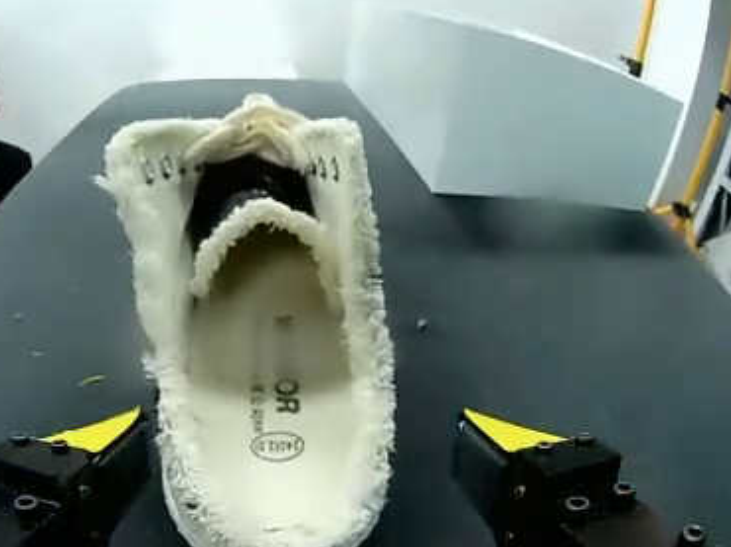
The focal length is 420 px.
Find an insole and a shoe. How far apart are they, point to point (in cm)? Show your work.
Insole: at (271, 382), depth ≈ 14.6 cm
Shoe: at (245, 208), depth ≈ 13.7 cm
Gap across the image ≈ 6.1 cm
Depth gap = 14.6 - 13.7 = 0.9 cm
Distance = √(gap across the image² + depth gap²) = √(6.1² + 0.9²) = 6.2 cm
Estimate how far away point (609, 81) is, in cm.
26.0
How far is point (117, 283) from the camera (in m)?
0.22
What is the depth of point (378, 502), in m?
0.10
